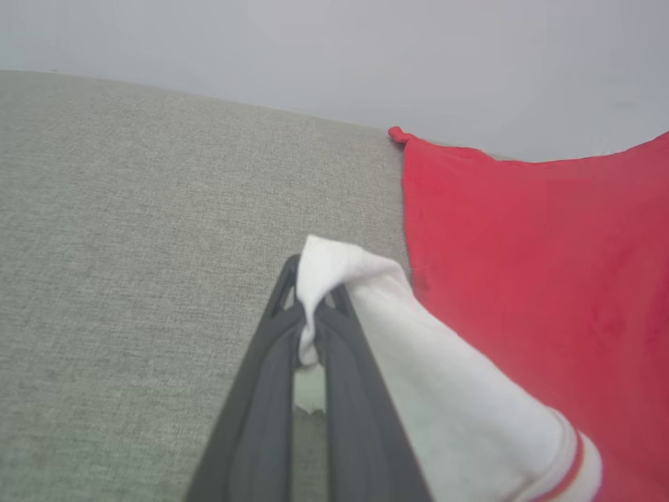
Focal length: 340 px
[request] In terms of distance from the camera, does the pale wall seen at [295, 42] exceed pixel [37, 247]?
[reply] Yes
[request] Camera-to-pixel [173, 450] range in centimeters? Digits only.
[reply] 12.6
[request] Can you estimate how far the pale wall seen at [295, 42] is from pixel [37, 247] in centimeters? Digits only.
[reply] 43.9
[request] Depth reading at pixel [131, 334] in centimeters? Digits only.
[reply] 15.0
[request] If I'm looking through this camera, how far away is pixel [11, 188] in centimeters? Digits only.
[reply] 19.1
